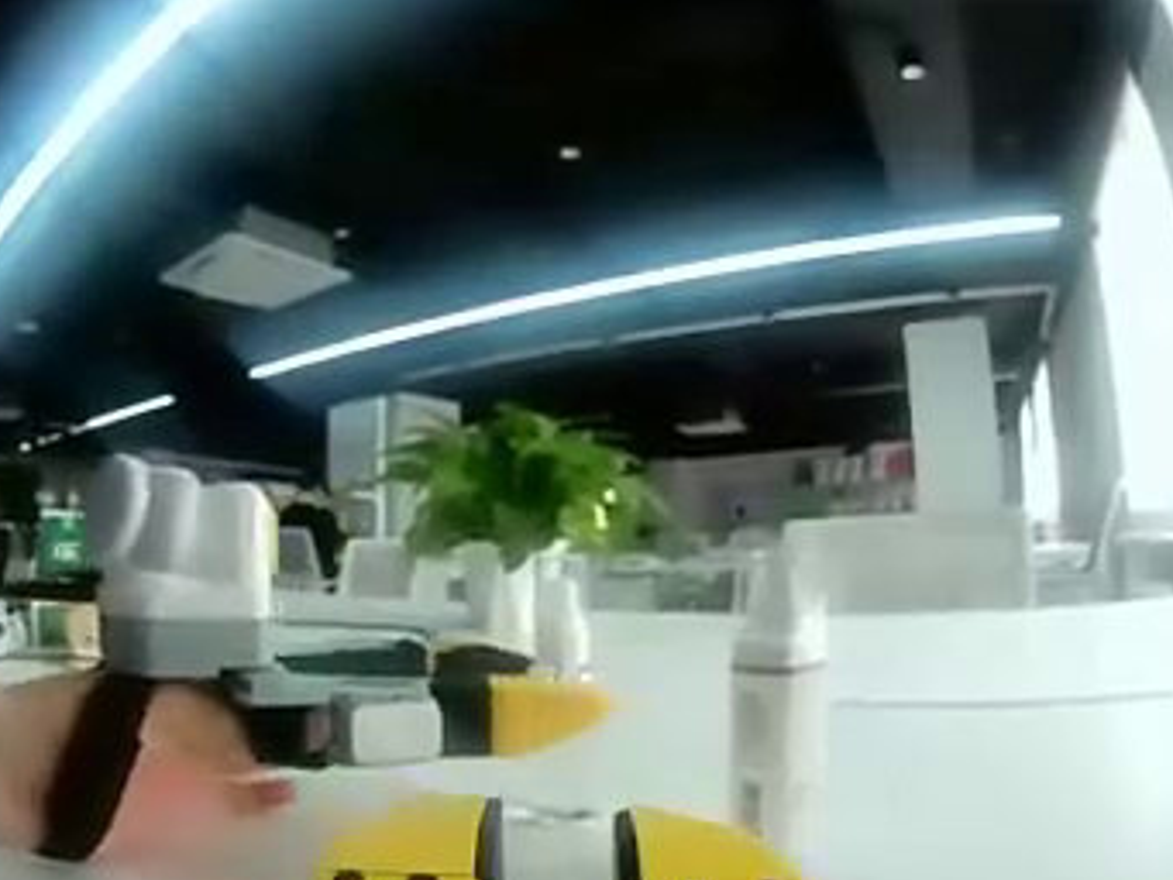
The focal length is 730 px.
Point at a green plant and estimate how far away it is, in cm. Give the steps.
Location: (521, 479)
Edge pixels: (418, 501), (639, 464)
Apparent size = √((639 - 418)² + (501 - 464)²) = 224 px
Physical size ≈ 30.3 cm
Distance = focal length × physical size / apparent size = 730 × 30.3 / 224 = 98.7 cm
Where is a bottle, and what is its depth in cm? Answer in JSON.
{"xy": [779, 661], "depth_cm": 24.2}
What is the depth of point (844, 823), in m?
0.274
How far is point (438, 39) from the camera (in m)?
2.402
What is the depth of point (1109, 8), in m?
1.866
